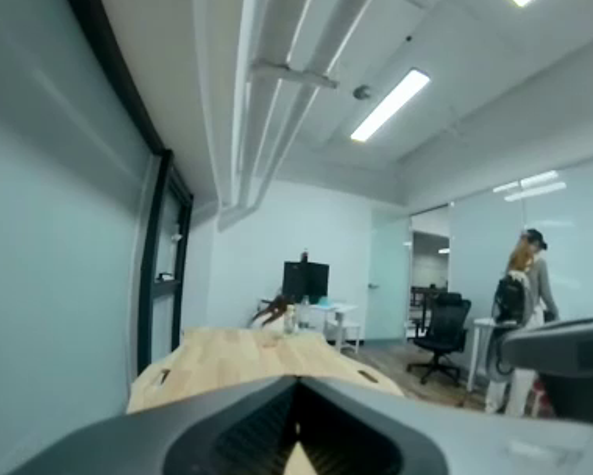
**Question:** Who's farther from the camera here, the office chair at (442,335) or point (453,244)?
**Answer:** Point (453,244)

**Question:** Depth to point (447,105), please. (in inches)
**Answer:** About 110.9 in

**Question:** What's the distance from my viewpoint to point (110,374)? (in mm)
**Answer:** About 858 mm

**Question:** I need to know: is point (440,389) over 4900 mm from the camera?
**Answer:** No

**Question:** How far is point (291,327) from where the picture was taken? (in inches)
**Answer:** About 48.1 in

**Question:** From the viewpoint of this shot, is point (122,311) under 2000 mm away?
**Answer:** Yes

